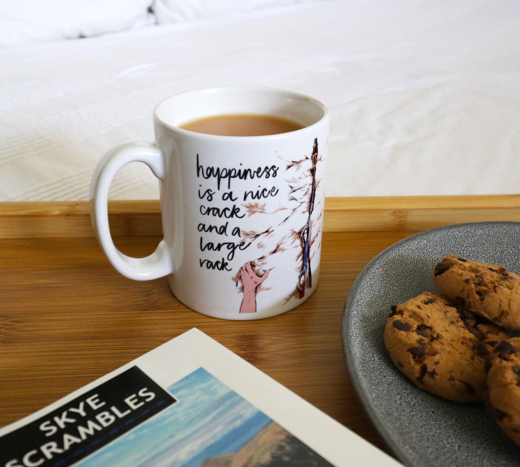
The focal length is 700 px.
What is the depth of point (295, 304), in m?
0.364
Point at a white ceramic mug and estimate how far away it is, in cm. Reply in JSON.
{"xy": [230, 203], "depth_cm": 32.3}
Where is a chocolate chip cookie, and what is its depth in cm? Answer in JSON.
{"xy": [440, 345], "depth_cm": 29.4}
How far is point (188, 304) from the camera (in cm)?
36.3
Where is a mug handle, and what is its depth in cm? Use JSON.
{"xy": [101, 211], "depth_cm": 32.7}
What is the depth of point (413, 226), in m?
0.438
